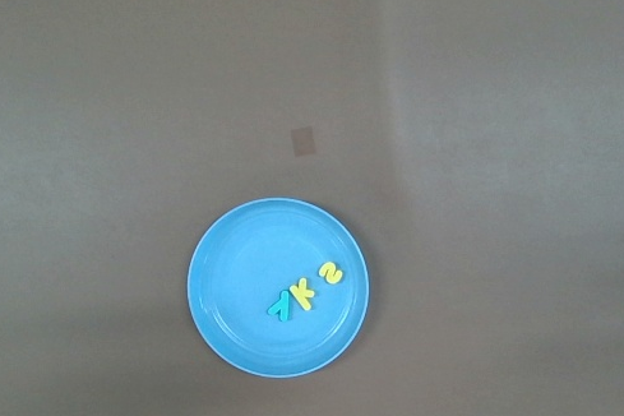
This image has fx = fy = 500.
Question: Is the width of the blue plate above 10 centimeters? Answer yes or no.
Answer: yes

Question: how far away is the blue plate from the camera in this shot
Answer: 55.8 centimeters

